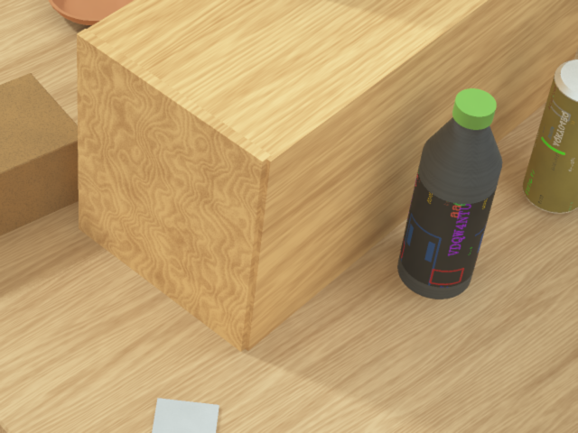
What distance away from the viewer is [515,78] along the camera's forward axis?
130.6 cm

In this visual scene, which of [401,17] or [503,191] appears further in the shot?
[503,191]

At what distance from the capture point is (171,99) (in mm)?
1059

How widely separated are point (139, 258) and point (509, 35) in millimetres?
347

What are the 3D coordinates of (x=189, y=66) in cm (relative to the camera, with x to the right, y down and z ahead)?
(-7.0, -10.6, 108.4)

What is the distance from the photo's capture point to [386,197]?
4.018ft

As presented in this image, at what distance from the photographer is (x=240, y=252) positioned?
1.10 meters

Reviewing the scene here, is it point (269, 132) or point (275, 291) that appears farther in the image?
point (275, 291)

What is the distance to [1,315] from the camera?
3.862ft

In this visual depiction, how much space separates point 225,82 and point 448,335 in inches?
11.14

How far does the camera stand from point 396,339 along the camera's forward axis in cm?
119.7

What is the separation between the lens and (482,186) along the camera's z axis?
3.735ft

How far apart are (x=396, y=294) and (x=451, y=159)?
147mm

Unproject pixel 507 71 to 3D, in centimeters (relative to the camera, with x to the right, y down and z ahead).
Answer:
(18.1, -12.1, 128.1)

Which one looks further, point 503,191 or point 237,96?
point 503,191

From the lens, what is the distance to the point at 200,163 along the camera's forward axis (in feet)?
3.53

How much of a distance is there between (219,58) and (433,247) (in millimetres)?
231
